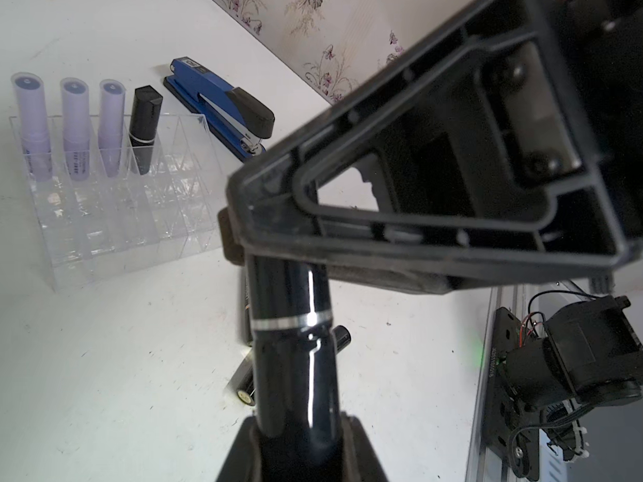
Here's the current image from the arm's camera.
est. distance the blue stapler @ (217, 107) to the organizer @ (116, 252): 212 millimeters
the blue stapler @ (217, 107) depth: 417 millimeters
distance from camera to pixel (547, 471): 401 millimeters
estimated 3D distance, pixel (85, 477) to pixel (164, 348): 87 millimeters
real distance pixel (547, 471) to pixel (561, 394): 90 millimeters
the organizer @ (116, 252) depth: 288 millimeters
